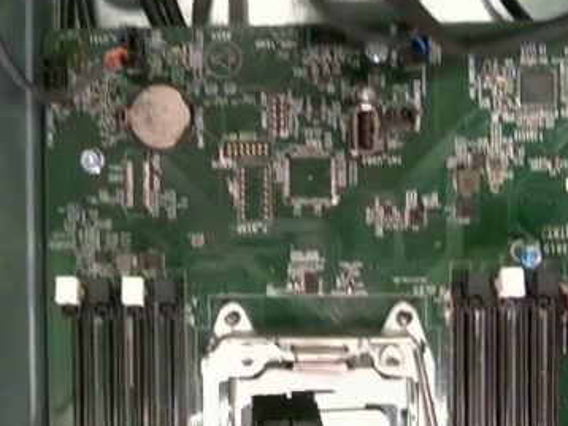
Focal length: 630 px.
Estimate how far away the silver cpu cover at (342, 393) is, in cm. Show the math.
True span ≈ 7.4 cm
Opposite edges: (203, 393), (433, 393)
Span in the image = 433 − 203 = 230 px
Depth = focal length × true span ÷ span in the image = 630 × 7.4 ÷ 230 = 20.3 cm
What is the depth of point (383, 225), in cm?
20.6
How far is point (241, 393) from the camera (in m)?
0.201
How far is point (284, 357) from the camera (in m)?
0.201
